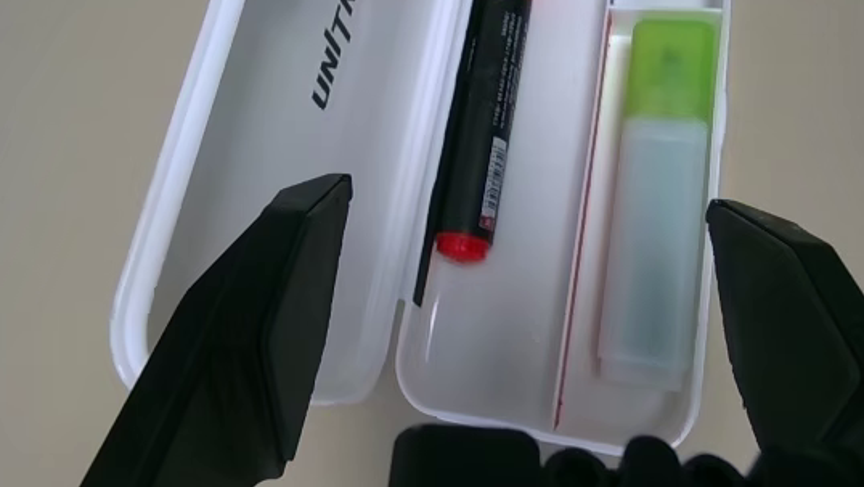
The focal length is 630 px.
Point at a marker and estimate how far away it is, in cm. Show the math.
Position in the image: (464, 229)
Opposite edges: (465, 86), (516, 94)
Apparent span = sqrt((516 - 465)^2 + (94 - 86)^2) = 52 px
Actual span: about 1.7 cm
Depth = focal length * actual span / apparent span = 630 * 1.7 / 52 = 20.6 cm
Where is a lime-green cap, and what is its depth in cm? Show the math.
Position in the image: (672, 71)
Opposite edges: (630, 65), (714, 72)
Apparent span = sqrt((714 - 630)^2 + (72 - 65)^2) = 84 px
Actual span: about 2.5 cm
Depth = focal length * actual span / apparent span = 630 * 2.5 / 84 = 18.8 cm
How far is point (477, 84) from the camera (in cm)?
20.9
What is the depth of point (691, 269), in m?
0.186
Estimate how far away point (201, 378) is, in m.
0.074
